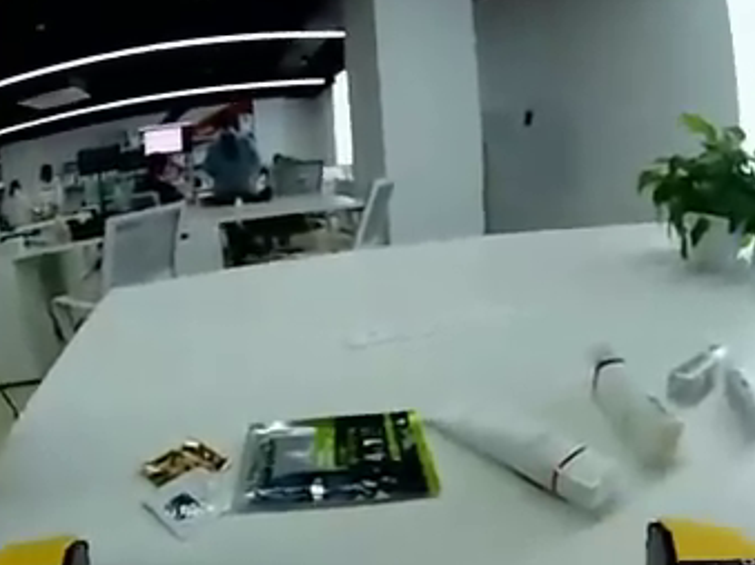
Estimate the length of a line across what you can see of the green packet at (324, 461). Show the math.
Real span ≈ 16.0 cm
Edges: (241, 467), (429, 455)
Span in pixels = √((429 − 241)² + (467 − 455)²) = 188 px
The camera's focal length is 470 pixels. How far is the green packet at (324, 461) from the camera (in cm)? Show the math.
Distance from the camera = focal length × real span / span in pixels = 470 × 16.0 / 188 = 40.0 cm
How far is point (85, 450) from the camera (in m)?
0.403
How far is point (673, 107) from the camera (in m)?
2.211
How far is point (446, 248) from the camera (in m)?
1.169
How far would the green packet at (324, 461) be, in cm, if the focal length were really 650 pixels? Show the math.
Distance from the camera = focal length × real span / span in pixels = 650 × 16.0 / 188 = 55.3 cm
